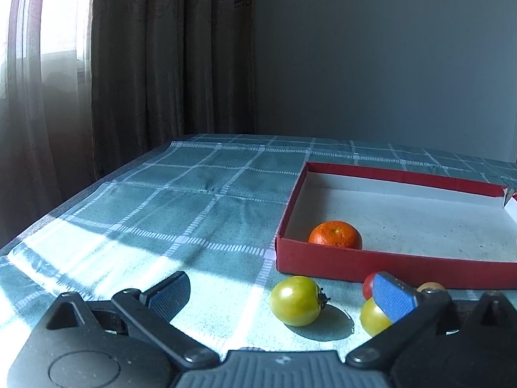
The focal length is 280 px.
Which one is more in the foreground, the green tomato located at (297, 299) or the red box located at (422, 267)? The green tomato.
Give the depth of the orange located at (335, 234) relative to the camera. About 8.7 inches.
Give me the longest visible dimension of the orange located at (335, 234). About 1.6 inches.
